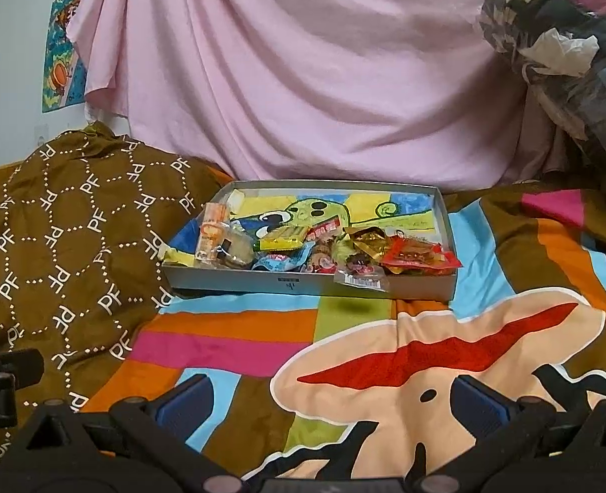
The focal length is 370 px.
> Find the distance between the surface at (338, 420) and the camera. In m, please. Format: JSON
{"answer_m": 0.284}
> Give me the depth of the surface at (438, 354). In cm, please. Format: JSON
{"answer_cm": 31.5}
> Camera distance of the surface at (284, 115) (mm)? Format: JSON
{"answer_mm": 622}
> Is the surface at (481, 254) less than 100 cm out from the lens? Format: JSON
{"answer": true}
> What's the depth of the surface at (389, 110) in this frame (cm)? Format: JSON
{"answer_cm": 58.9}
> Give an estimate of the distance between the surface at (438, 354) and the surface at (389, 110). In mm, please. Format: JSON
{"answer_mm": 429}
